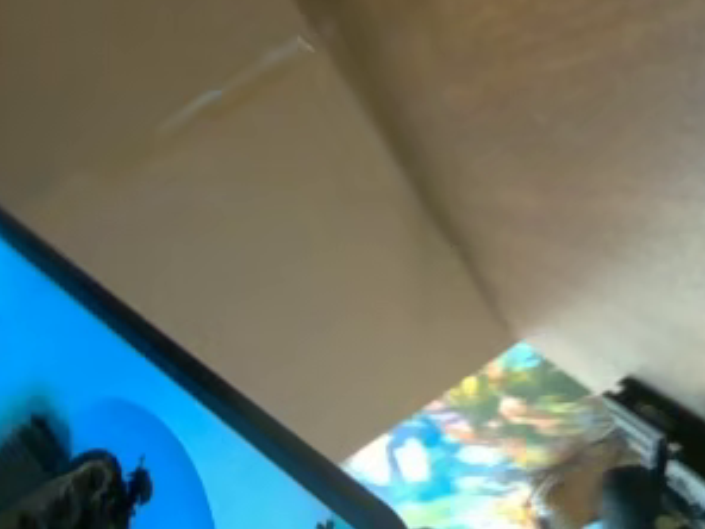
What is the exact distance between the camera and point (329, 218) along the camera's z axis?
815 millimetres

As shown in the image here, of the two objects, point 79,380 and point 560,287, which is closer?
point 79,380

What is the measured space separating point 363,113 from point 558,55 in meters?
0.517

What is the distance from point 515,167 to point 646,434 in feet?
0.586

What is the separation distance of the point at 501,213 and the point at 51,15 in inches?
19.25

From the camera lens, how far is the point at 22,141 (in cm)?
77.5

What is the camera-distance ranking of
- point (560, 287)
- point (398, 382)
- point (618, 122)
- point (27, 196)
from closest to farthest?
point (618, 122) → point (560, 287) → point (27, 196) → point (398, 382)

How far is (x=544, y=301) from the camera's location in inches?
22.94

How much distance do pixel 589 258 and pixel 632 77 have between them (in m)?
0.182

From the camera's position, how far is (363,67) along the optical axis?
0.687 m

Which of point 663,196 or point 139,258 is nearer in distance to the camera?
point 663,196

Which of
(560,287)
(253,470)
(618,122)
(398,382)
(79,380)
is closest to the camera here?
(253,470)

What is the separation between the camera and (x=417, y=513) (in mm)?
2609

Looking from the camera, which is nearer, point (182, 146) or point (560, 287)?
point (560, 287)

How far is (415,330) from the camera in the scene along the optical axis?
33.25 inches

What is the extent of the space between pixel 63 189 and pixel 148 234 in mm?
91

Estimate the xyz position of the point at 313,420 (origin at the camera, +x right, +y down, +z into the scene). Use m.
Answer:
(-0.039, 0.166, 0.852)

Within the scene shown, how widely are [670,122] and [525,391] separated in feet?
7.879

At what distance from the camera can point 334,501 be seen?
117 mm

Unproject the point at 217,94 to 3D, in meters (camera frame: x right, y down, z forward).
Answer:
(-0.132, -0.171, 0.784)

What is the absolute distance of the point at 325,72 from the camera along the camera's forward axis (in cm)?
78.8

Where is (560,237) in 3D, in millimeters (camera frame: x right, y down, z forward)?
(122, -16, 439)

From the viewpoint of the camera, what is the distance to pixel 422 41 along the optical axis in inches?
18.04
